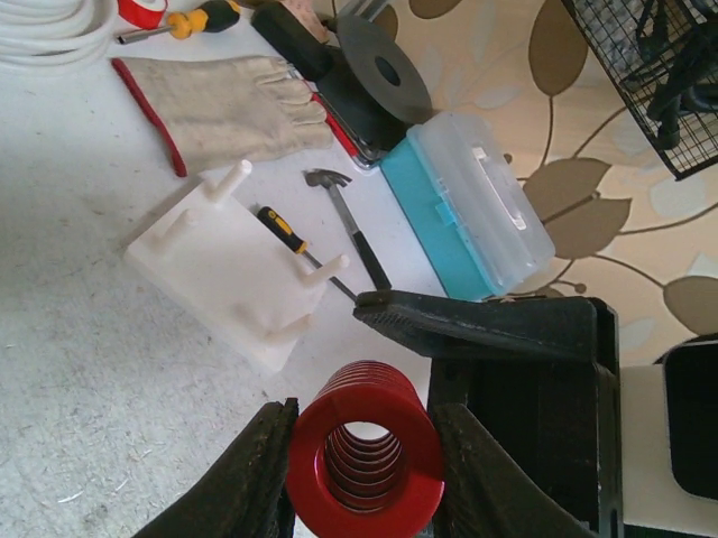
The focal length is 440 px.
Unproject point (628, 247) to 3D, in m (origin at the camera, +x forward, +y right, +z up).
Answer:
(0.661, 0.400, 0.042)

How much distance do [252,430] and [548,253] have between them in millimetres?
627

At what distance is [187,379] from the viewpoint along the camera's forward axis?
0.34m

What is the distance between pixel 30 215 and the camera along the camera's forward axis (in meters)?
0.31

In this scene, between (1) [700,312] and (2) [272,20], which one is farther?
(1) [700,312]

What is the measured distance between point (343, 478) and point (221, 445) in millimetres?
284

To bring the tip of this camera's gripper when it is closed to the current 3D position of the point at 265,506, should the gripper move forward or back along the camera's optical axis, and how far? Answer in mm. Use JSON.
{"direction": "back", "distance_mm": 30}

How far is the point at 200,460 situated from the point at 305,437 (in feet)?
0.93

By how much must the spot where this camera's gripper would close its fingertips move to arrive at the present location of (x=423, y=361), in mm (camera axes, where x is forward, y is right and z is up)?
(455, 71, -76)

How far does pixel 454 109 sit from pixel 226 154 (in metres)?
0.44

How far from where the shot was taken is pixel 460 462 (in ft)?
0.22

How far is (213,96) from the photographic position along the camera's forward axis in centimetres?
46.4

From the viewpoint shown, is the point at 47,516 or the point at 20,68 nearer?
the point at 47,516

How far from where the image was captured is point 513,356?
0.13 meters

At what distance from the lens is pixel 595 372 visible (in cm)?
12.5

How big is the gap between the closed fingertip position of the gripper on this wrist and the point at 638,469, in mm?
97

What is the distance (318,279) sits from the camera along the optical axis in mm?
433

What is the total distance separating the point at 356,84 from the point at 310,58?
0.08 meters

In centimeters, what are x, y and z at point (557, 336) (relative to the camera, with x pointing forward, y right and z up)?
(12.7, 5.6, -1.8)

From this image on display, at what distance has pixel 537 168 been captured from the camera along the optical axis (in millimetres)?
695

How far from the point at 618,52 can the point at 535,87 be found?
122 mm

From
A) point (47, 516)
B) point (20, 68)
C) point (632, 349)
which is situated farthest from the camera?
point (632, 349)

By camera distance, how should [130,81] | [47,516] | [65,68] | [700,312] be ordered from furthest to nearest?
[700,312] > [130,81] > [65,68] > [47,516]

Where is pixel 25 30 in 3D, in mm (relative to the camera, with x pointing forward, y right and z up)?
(328, -258, 185)

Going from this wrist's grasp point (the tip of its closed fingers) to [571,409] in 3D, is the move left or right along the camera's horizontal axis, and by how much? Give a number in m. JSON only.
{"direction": "right", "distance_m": 0.059}

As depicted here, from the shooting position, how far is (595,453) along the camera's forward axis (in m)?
0.12
